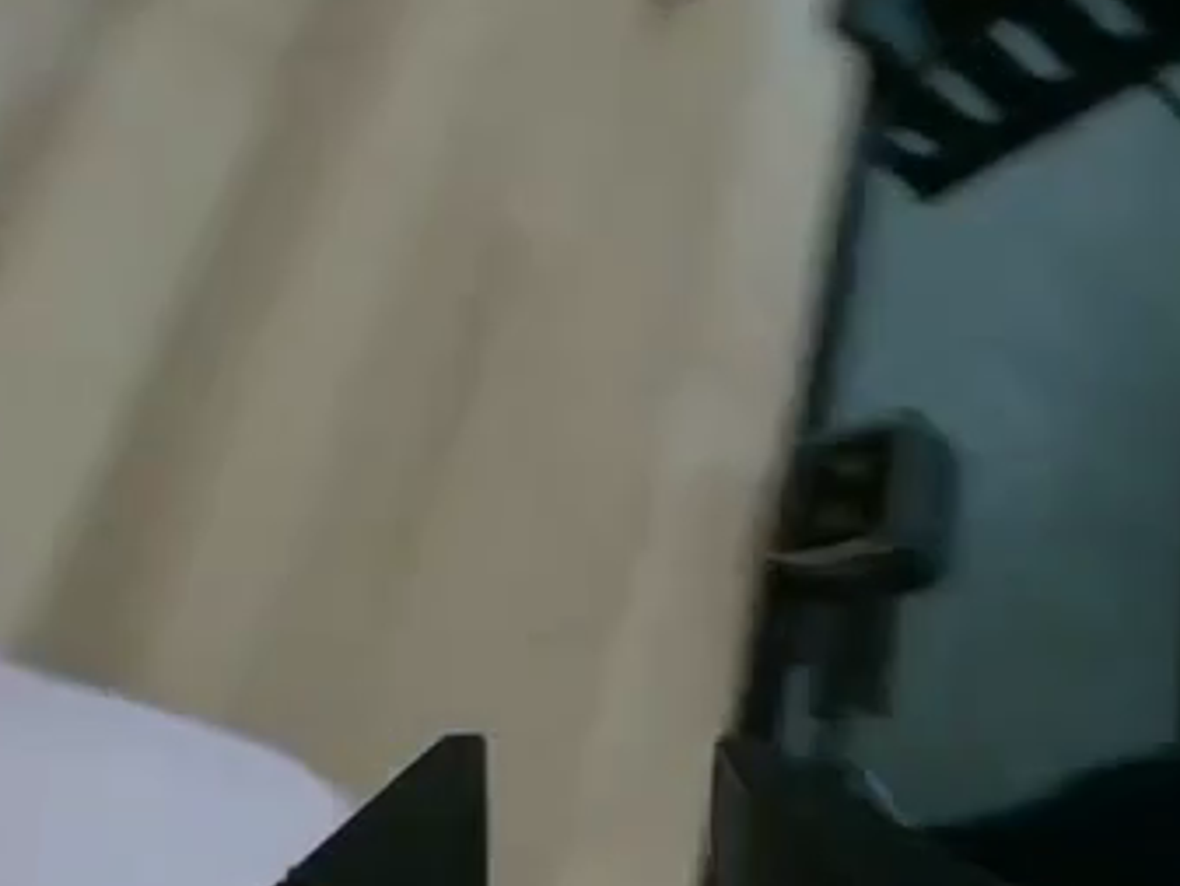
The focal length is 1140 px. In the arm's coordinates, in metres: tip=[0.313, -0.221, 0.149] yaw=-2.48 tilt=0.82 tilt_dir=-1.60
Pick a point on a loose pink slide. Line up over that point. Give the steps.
Loose pink slide: at (82, 782)
Going straight down, the gripper lands at: (188, 841)
Error right in the image ≈ -0.019 m
Error up in the image ≈ 0.010 m
Image right, in the arm's axes = (cos(yaw), sin(yaw)) = (cos(-2.48), sin(-2.48)) = (-0.789, -0.614)
Image up, in the arm's axes = (-sin(yaw), cos(yaw)) = (0.614, -0.789)
Move = error right * image right + error up * image up = -0.019 * (-0.789, -0.614) + 0.010 * (0.614, -0.789) = (0.021, 0.004) m
Goal = tip + move = (0.313, -0.221) + (0.021, 0.004) = (0.334, -0.217) m
Length of the move = sqrt(0.021^2 + 0.004^2) = 0.021 m
Already lined up (within 0.02 m)? 0.021 >= 0.02, so no
